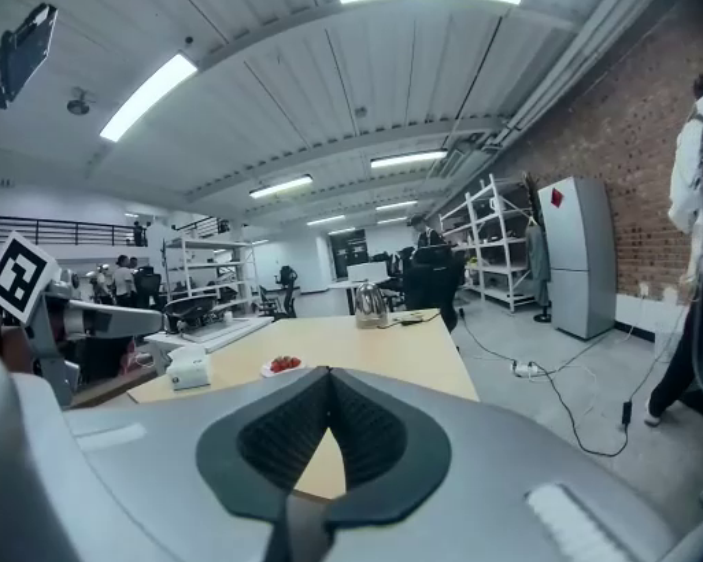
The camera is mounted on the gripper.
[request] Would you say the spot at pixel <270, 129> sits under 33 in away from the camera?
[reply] no
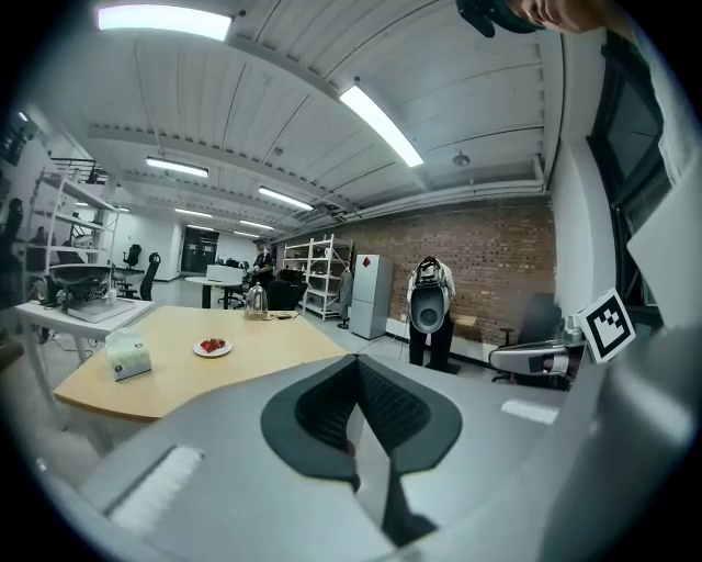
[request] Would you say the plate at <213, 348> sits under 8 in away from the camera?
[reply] no
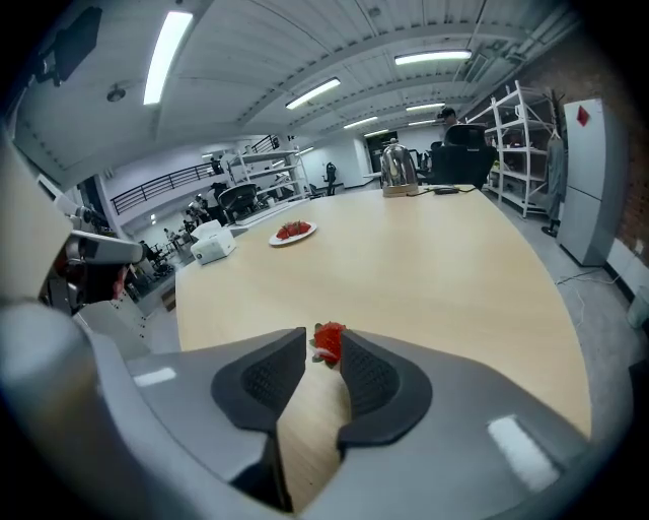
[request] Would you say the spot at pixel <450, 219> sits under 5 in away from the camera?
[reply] no
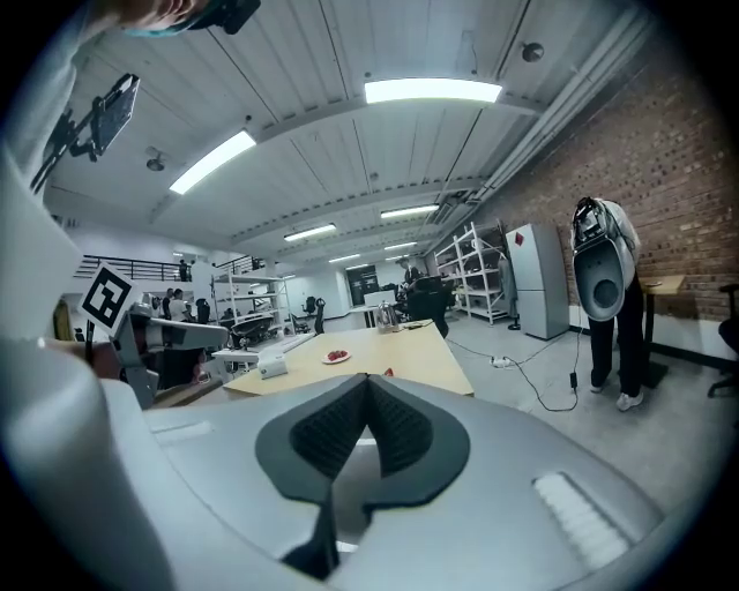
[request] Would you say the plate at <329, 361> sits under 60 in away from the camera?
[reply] yes
